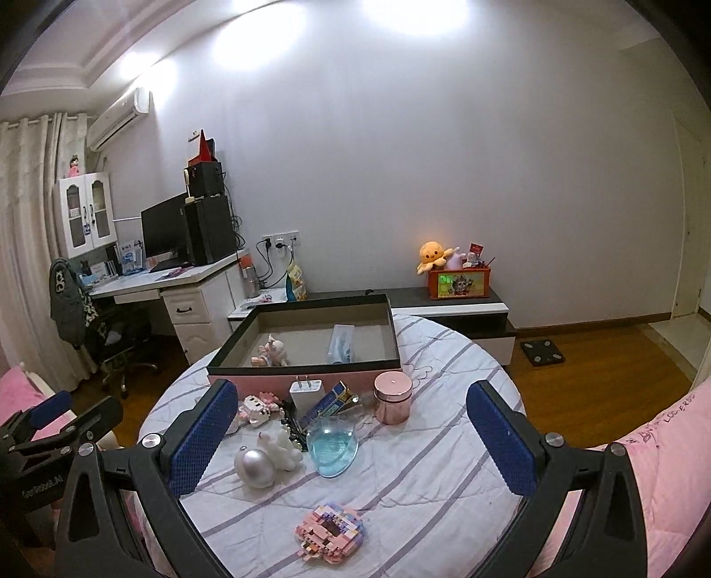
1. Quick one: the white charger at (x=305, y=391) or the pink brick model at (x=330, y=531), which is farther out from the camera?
Looks like the white charger.
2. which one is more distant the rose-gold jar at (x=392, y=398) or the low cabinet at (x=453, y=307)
The low cabinet, it's more distant.
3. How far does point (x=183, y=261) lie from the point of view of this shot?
Roughly 5.0 feet from the viewpoint.
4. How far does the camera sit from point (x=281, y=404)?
Approximately 1.1 feet.
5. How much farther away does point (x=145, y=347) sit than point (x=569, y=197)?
Depth difference is 2.0 feet.
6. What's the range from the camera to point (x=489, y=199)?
Roughly 4.4 feet.
